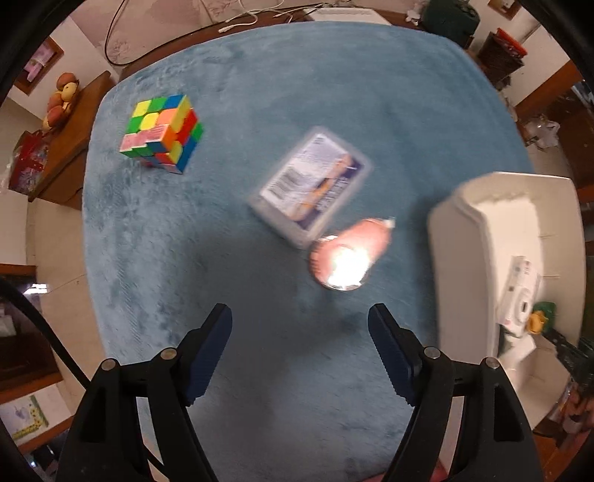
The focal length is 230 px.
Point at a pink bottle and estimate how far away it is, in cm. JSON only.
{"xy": [351, 252], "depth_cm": 17.2}
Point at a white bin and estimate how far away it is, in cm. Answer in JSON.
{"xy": [493, 237], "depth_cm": 11.0}
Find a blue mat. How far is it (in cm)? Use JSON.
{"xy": [230, 241], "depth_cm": 18.8}
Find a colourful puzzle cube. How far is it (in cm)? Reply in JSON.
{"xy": [163, 134], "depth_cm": 14.1}
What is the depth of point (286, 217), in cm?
18.9
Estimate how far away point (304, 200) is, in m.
0.190
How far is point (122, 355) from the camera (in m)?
0.177
